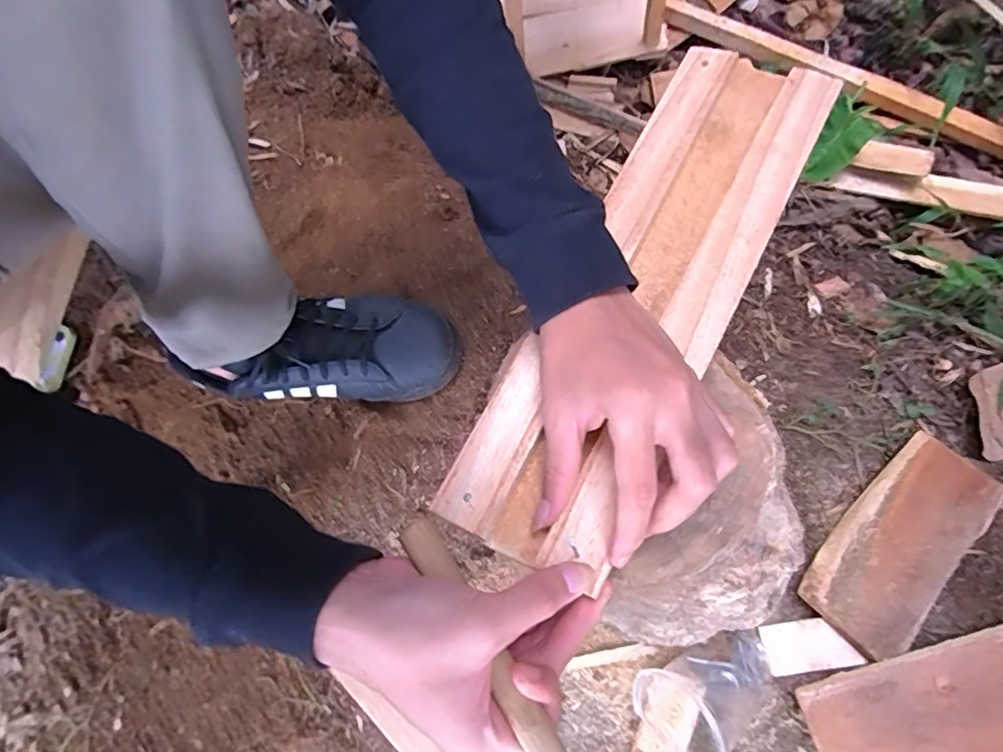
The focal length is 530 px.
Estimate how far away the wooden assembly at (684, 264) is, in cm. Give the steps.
Opposite edges: (792, 70), (504, 556)
True span ≈ 36.9 cm
Span in pixels = √((792 - 504)² + (556 - 70)²) = 565 px
Depth = focal length × true span / span in pixels = 530 × 36.9 / 565 = 34.6 cm
